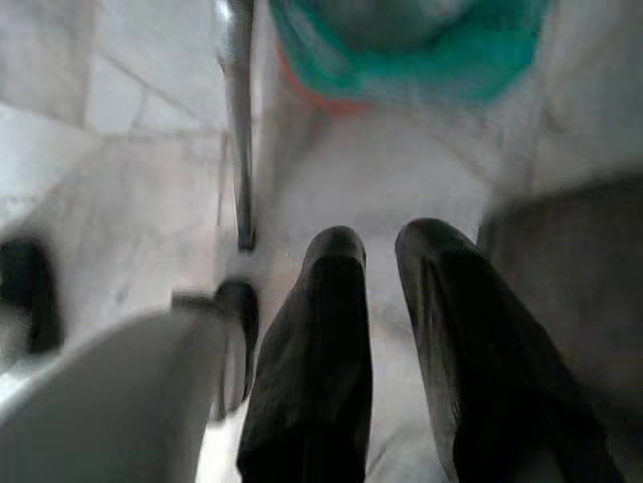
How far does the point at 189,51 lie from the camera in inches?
23.17

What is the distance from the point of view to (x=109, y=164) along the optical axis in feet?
1.945

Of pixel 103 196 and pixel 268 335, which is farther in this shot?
pixel 103 196

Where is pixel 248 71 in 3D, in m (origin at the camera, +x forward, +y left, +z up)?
(0.307, 0.058, 0.125)

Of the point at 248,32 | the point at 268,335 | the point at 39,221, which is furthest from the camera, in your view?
the point at 39,221

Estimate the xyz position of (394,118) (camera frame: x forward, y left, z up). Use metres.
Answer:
(0.627, -0.107, 0.183)

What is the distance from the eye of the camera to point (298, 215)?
0.624 meters

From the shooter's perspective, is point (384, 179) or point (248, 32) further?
point (384, 179)

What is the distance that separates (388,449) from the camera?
2.156 feet

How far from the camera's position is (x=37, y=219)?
0.589m

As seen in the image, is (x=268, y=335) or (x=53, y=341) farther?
(x=53, y=341)

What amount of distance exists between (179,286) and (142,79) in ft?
1.006

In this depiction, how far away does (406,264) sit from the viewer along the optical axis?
9.0cm

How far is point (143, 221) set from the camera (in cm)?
60.4

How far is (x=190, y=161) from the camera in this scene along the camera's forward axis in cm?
60.3

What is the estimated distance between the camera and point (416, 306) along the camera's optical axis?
81 mm

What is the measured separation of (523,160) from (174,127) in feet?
1.801

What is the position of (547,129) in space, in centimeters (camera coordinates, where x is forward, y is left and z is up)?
(66.3, -36.2, 17.6)

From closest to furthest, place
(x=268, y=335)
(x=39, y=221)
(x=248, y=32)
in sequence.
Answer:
(x=268, y=335)
(x=248, y=32)
(x=39, y=221)

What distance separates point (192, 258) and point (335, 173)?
0.251 metres

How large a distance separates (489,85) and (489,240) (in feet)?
0.981

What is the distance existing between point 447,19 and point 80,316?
0.616 m

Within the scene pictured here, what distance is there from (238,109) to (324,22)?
0.095m
